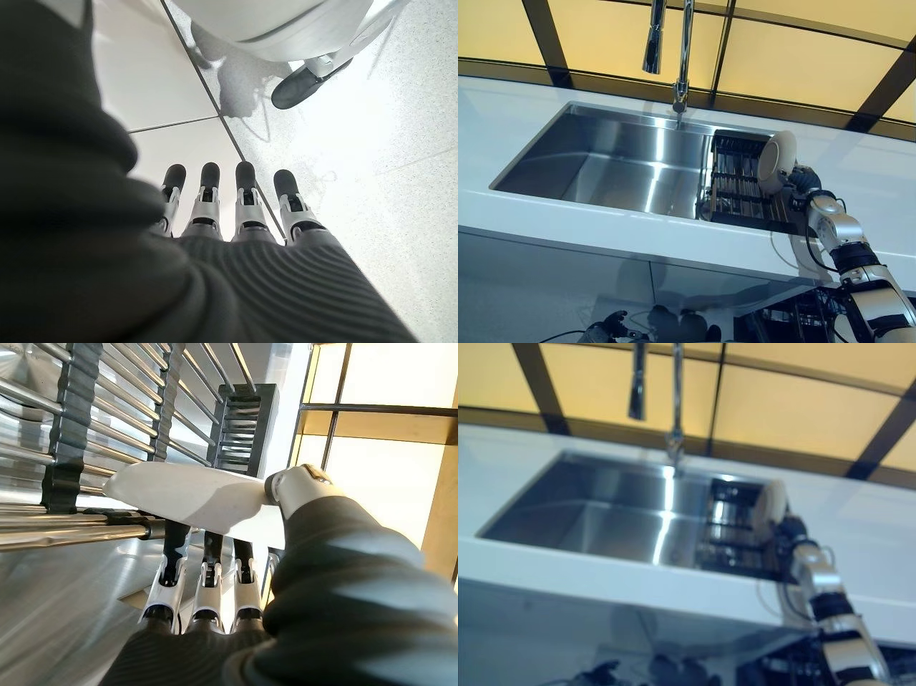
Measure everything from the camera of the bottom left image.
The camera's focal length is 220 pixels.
- Distance, the surface at (294,431) to the plate near (185,497)?
[1] 5.1 in
[2] 9.3 in
- [2]
- Is the plate near (185,497) located more distant from the camera compared to the surface at (294,431)?
[1] No
[2] Yes
- [1]
- Tell me: the surface at (233,519) or the surface at (94,400), which is nearer the camera?
[1] the surface at (233,519)
[2] the surface at (94,400)
- [1]
- What depth would a depth sensor at the camera report for the surface at (265,502)?
[1] 20.5 in
[2] 9.5 in
[3] 2.0 in
[4] 4.4 in
- [4]
- What's the depth to the surface at (200,520)?
[1] 1.1 in
[2] 2.3 in
[3] 4.6 in
[4] 0.5 in
- [3]
- Where along the depth axis is the surface at (246,515), counting from the camera?
[1] 8.7 in
[2] 4.5 in
[3] 16.9 in
- [2]
- the depth at the surface at (136,499)?
[1] 10.1 in
[2] 20.4 in
[3] 4.9 in
[4] 2.4 in
- [3]
